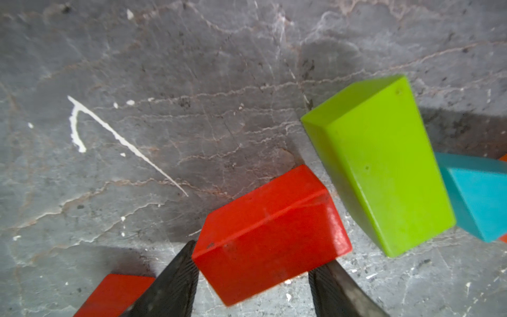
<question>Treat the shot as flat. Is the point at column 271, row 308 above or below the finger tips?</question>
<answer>below</answer>
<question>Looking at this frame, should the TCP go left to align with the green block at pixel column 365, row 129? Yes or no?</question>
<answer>no</answer>
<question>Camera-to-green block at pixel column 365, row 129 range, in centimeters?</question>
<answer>~5.9 cm</answer>
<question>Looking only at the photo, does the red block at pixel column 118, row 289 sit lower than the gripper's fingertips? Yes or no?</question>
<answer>yes</answer>
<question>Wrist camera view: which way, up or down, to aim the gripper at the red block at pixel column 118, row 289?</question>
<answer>down</answer>
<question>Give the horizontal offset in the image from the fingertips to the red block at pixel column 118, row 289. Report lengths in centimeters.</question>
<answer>left: 7.5 cm</answer>
